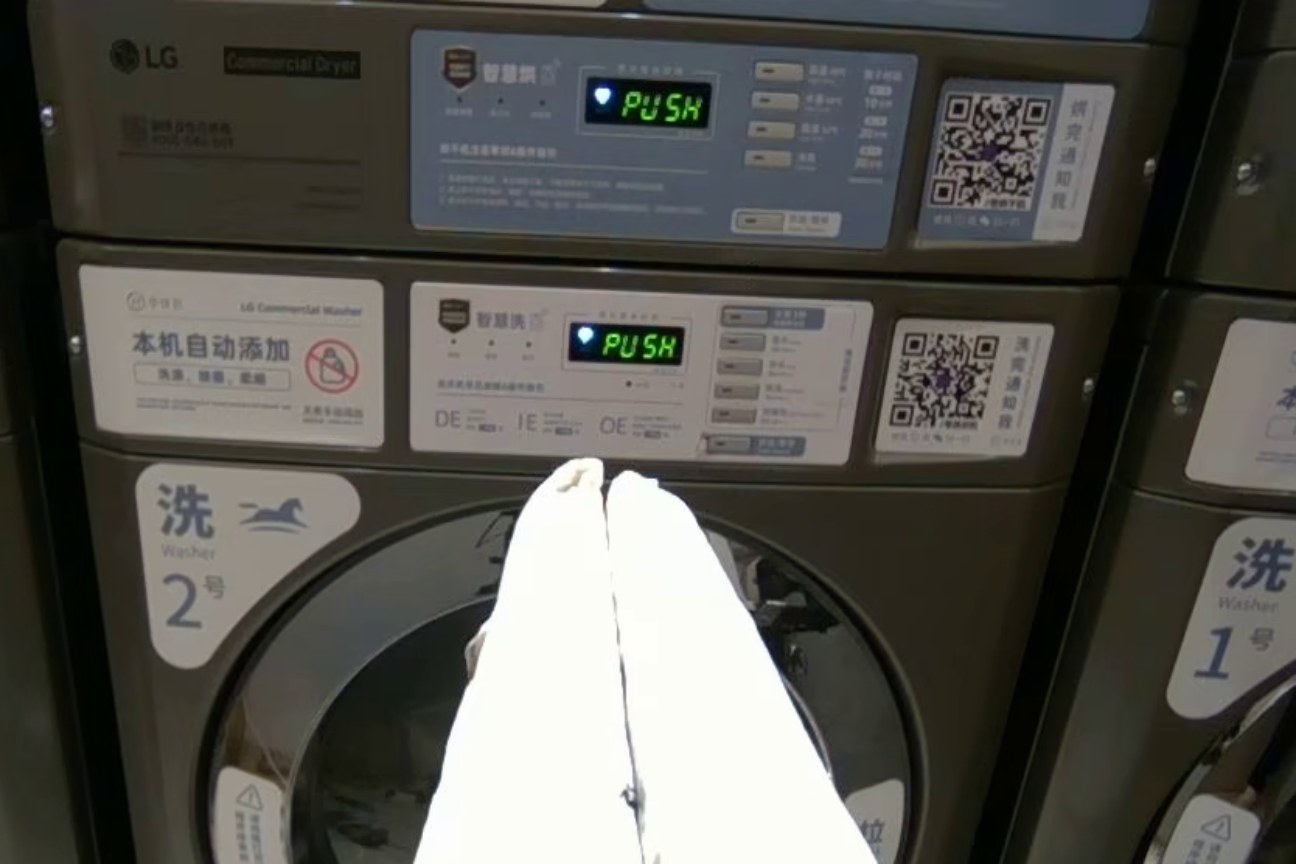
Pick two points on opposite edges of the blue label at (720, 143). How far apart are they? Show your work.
Physical size: about 27.7 cm
Endpoints: (413, 129), (902, 152)
Size in the image = sqrt((902 - 413)^2 + (152 - 129)^2) = 490 px
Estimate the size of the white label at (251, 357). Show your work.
Physical size: about 18.5 cm
Endpoints: (88, 349), (383, 364)
Size in the image = sqrt((383 - 88)^2 + (364 - 349)^2) = 295 px
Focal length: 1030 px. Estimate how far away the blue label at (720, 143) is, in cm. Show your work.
Distance = focal length * physical size / size in the image = 1030 * 27.7 / 490 = 58.2 cm
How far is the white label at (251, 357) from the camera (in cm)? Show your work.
Distance = focal length * physical size / size in the image = 1030 * 18.5 / 295 = 64.6 cm
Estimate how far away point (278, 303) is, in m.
0.618
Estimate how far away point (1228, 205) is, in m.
0.610
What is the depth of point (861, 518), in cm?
67.9
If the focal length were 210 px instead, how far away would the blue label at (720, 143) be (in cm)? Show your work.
Distance = focal length * physical size / size in the image = 210 * 27.7 / 490 = 11.9 cm
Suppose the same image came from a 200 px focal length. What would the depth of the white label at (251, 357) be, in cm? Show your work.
Distance = focal length * physical size / size in the image = 200 * 18.5 / 295 = 12.5 cm
